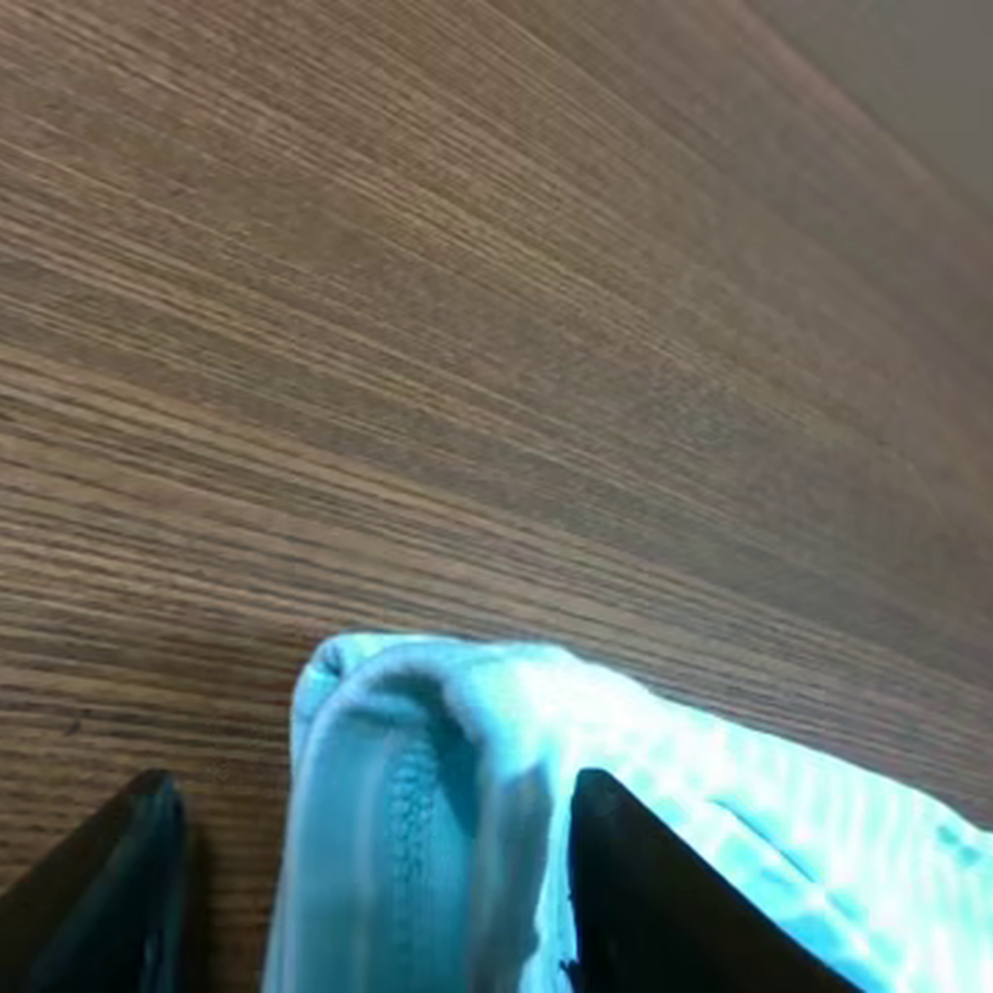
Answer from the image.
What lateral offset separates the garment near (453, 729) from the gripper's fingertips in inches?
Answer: right 0.4 inches
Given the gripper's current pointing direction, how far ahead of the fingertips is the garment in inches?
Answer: 0.7 inches
